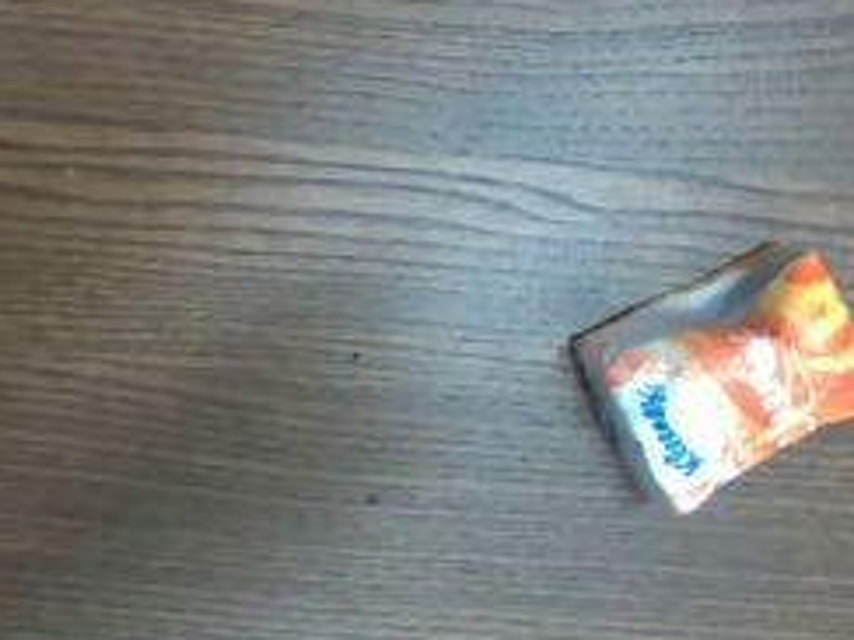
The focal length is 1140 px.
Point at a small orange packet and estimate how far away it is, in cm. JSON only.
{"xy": [733, 365], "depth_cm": 31.7}
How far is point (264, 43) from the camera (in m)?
0.340
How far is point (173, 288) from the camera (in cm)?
33.5
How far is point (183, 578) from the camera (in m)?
0.333
